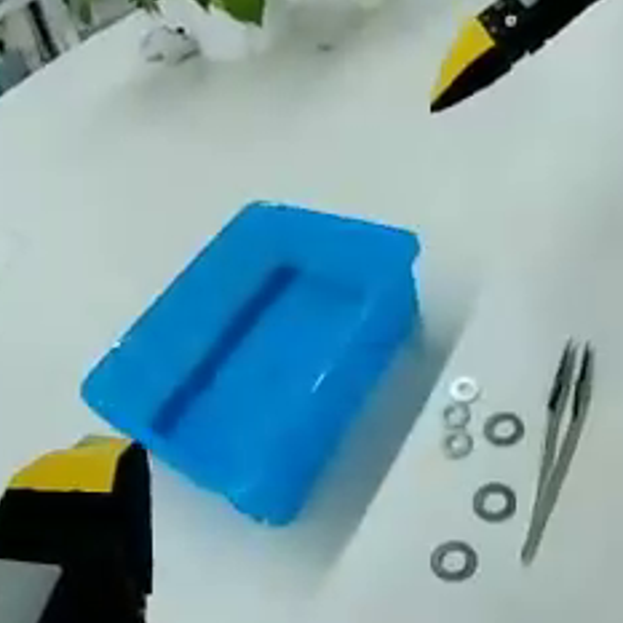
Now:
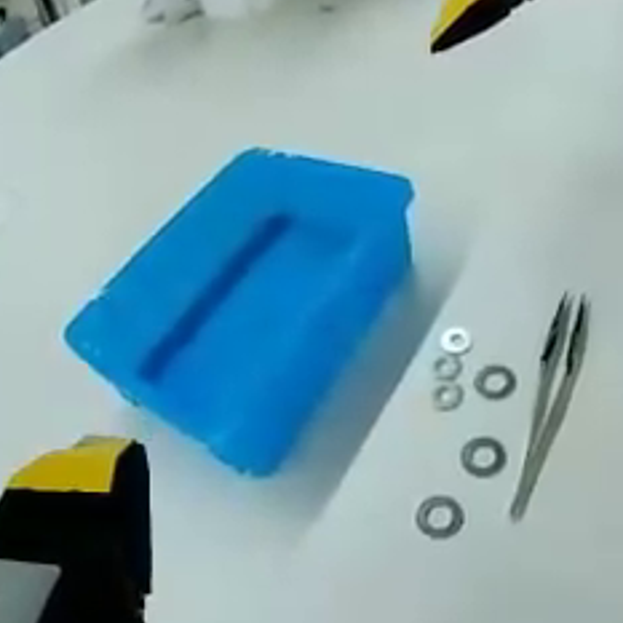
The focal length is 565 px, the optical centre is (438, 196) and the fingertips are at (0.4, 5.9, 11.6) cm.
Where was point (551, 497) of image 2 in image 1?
[561, 539]
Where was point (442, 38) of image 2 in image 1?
[443, 97]
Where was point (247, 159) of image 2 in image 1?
[252, 211]
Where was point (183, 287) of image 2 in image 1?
[194, 339]
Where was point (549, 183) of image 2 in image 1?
[553, 231]
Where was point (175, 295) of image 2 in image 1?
[186, 348]
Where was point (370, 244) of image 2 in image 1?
[378, 299]
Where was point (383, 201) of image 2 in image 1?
[390, 255]
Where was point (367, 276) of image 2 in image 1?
[376, 330]
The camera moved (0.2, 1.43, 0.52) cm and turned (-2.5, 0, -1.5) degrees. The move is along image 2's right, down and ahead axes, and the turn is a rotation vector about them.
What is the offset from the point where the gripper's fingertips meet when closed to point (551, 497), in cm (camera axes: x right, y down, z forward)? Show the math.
Match in image 1: (561, 539)
Lens distortion: too large to triangulate
Depth ~ 20.6 cm
Right of the camera ~ 4.6 cm
Down from the camera ~ 12.4 cm
Offset = (right, down, depth) - fingertips = (4.6, 12.4, 20.6) - (0.4, 5.9, 11.6) = (4.2, 6.5, 9.0) cm
Between the fingers? no
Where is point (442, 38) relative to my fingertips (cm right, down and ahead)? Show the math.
Match in image 1: (443, 97)
Lens distortion: too large to triangulate
Depth ~ 27.9 cm
Right of the camera ~ 0.2 cm
Down from the camera ~ -8.0 cm
Offset = (right, down, depth) - fingertips = (0.2, -8.0, 27.9) - (0.4, 5.9, 11.6) = (-0.2, -13.9, 16.3) cm
Between the fingers? no
